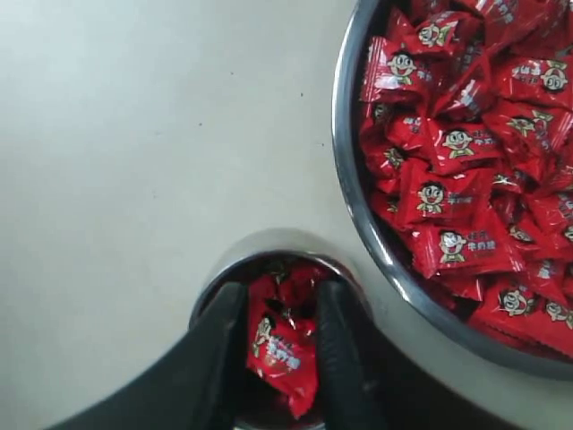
After a vertical flip of this frame, where would the red candy wrapper at (444, 201) appear: left or right?
Answer: right
From the wrist camera's view, if the gripper slides right, is it moving toward or away from the red candy wrapper at (444, 201)?
Answer: toward
